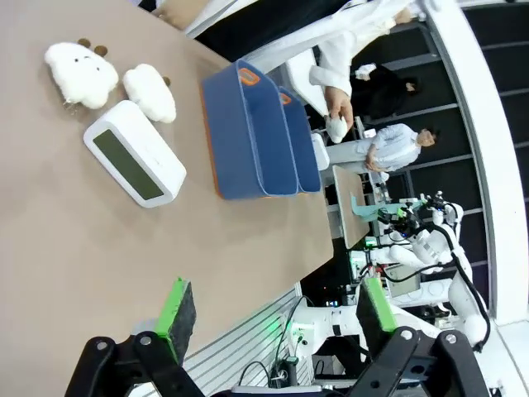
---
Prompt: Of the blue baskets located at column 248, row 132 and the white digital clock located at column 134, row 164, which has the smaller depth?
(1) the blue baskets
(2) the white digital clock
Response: (2)

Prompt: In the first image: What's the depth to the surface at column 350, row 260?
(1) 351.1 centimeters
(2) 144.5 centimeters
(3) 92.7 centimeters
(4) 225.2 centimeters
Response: (4)

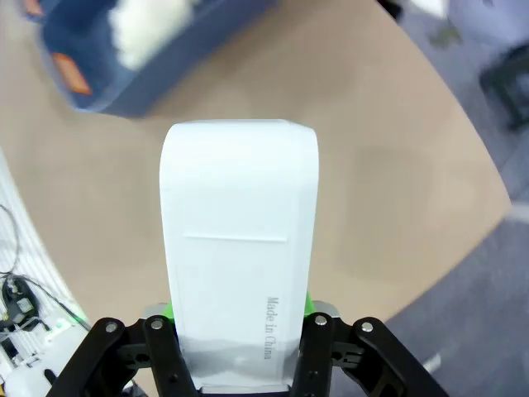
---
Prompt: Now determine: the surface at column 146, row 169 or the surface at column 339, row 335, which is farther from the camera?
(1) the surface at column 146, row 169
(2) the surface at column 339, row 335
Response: (1)

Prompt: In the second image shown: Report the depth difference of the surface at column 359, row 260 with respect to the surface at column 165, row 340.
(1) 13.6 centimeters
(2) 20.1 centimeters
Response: (2)

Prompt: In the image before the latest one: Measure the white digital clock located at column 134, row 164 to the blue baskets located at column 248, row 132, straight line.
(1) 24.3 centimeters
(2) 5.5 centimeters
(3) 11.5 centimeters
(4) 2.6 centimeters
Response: (1)

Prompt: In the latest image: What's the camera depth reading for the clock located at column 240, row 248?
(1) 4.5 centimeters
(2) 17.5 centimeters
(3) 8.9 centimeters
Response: (3)

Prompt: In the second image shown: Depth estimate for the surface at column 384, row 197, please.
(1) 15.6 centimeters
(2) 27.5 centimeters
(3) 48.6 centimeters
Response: (2)

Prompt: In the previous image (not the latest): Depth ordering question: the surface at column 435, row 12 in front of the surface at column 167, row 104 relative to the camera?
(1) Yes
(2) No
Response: (2)

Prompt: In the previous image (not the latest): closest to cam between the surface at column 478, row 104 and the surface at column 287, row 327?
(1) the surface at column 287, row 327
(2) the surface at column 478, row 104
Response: (1)

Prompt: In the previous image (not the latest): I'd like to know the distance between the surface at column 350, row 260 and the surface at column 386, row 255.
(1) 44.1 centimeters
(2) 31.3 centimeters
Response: (2)

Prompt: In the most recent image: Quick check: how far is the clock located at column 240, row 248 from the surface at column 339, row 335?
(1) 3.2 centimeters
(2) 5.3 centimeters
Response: (2)

